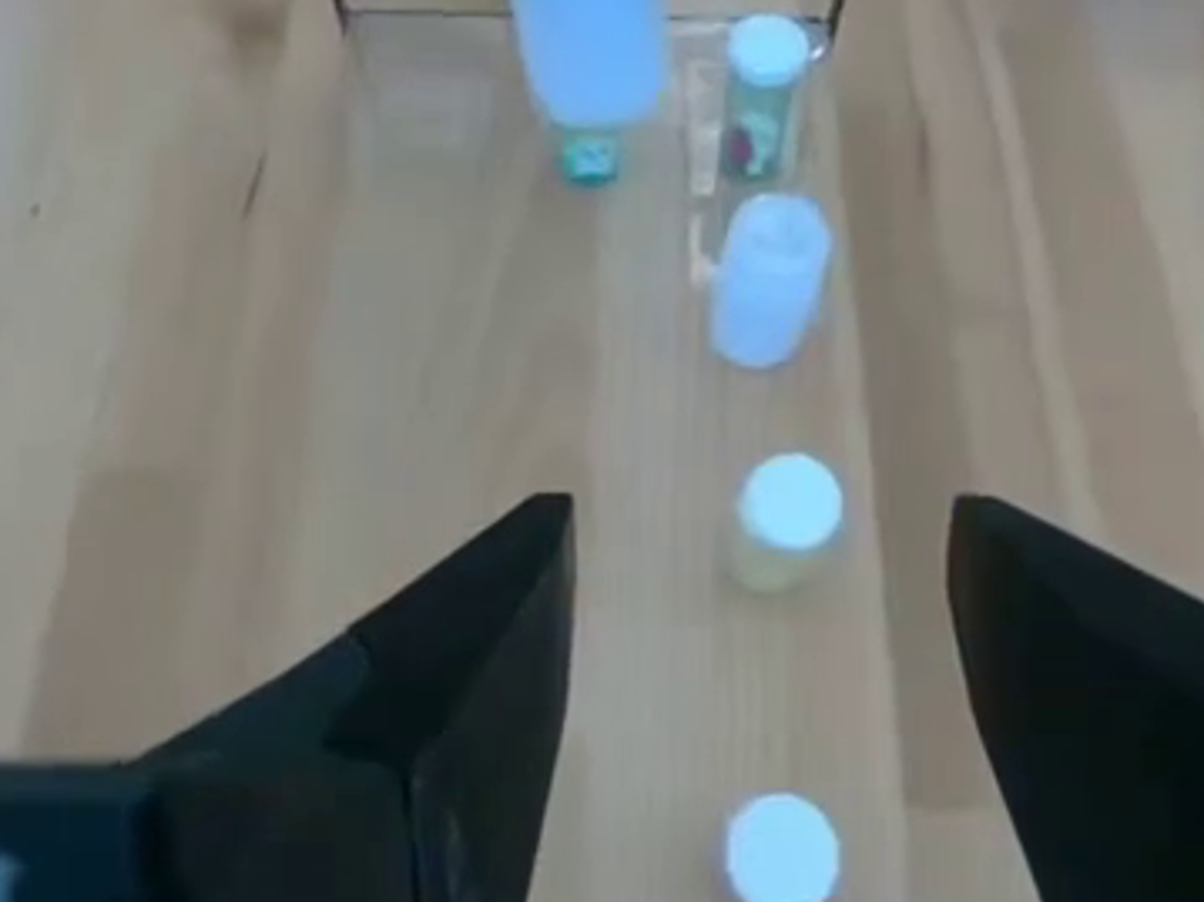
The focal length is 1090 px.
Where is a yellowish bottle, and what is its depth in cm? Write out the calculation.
Location: (786, 494)
Edges: (738, 520), (839, 526)
Size in pixels = √((839 − 738)² + (526 − 520)²) = 101 px
Real size ≈ 2.7 cm
Depth = focal length × real size / size in pixels = 1090 × 2.7 / 101 = 29.1 cm
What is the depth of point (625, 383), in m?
0.375
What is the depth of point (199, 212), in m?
0.451
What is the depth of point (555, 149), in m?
0.419
